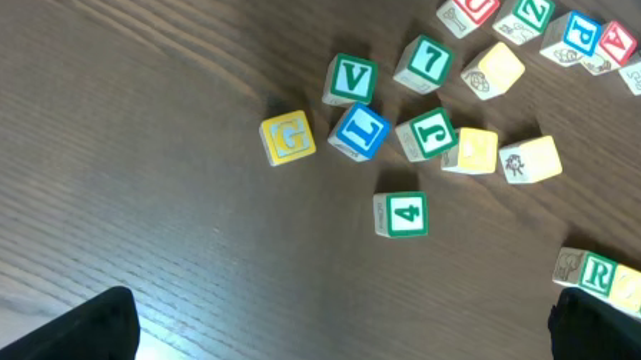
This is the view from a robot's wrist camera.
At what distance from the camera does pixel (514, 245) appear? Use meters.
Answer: about 0.372 m
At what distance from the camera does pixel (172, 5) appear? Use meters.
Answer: about 0.330 m
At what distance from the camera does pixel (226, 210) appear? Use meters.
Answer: about 0.333 m
